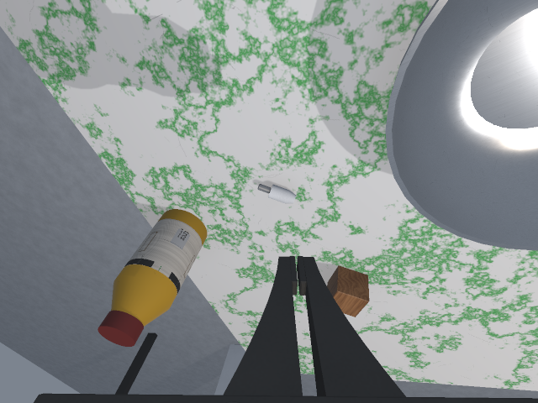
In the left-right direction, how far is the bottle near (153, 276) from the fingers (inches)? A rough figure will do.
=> left: 4
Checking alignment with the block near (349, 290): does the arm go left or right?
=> right
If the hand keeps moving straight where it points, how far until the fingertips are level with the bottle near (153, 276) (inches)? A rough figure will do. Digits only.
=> 4
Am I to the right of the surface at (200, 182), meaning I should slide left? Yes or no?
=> yes
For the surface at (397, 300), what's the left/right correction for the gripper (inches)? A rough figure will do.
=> right: 5
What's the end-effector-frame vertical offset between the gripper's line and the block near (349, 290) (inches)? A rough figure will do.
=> down: 5
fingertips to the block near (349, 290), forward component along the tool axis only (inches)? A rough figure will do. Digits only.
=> 5
